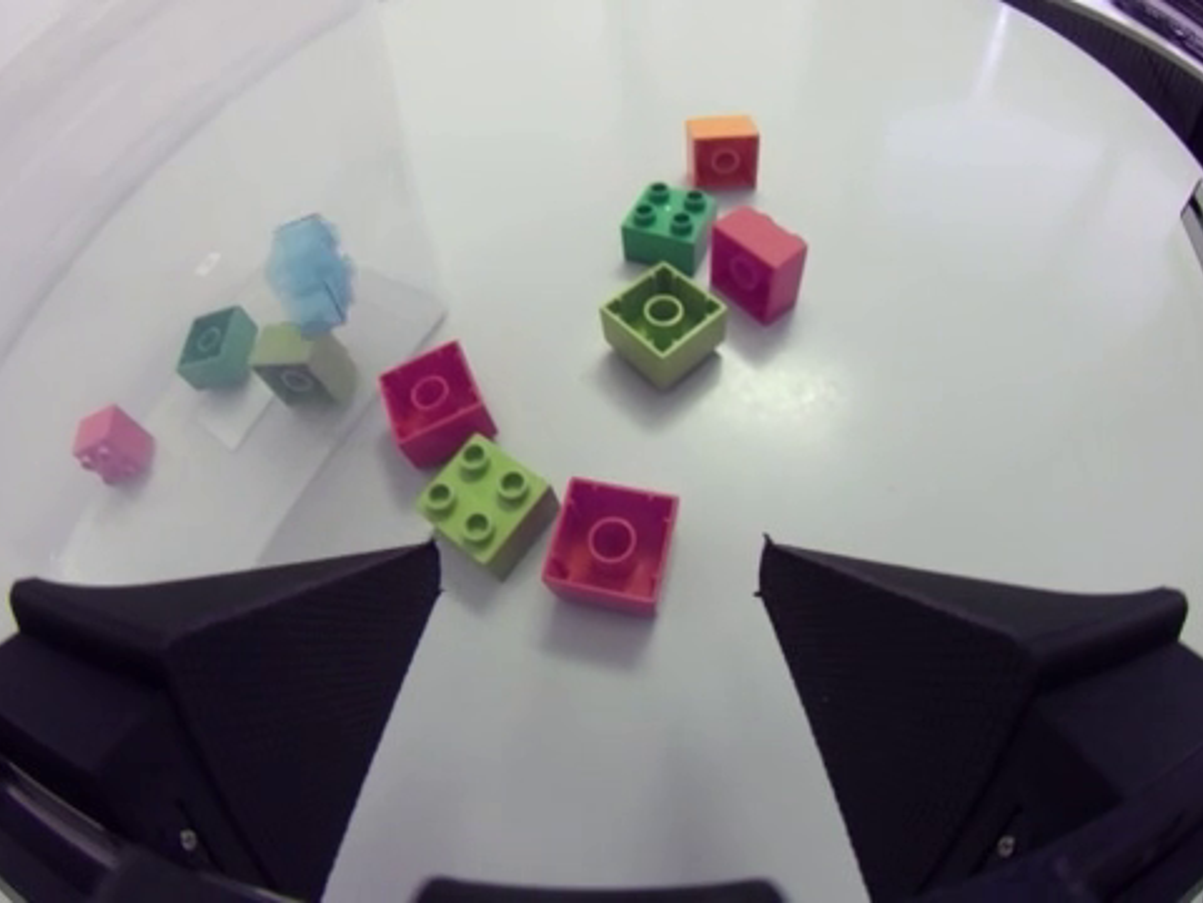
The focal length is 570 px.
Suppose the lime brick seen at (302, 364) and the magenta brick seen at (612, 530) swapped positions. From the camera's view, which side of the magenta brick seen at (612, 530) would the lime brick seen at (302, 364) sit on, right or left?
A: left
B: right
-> B
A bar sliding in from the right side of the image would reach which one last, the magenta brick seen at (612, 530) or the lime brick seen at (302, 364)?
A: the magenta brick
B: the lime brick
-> B
